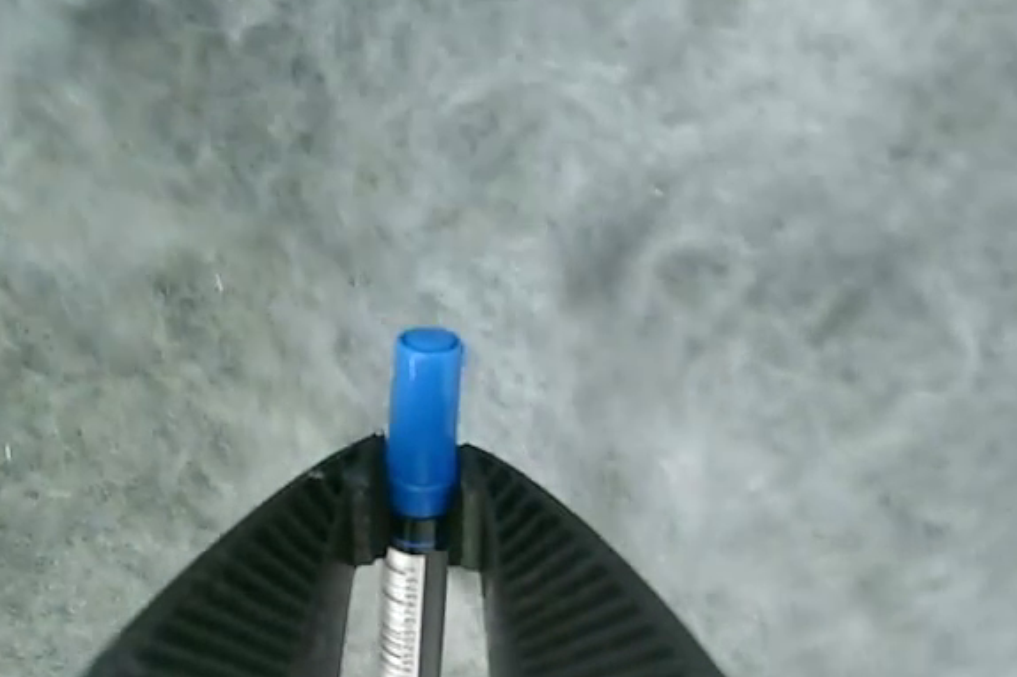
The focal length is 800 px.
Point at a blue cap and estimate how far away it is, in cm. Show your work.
Pixel: (422, 412)
Edge pixels: (417, 518), (429, 328)
Size in pixels = √((429 - 417)² + (518 - 328)²) = 190 px
True size ≈ 3.0 cm
Depth = focal length × true size / size in pixels = 800 × 3.0 / 190 = 12.6 cm
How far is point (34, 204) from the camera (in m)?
0.157
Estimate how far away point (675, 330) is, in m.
0.167
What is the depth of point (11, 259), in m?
0.163
